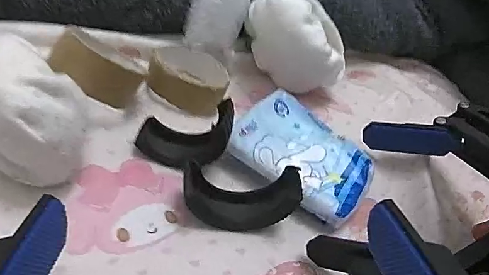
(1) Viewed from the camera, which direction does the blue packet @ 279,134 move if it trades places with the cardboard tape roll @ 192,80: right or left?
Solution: left
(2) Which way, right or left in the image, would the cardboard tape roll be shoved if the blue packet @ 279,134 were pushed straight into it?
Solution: left
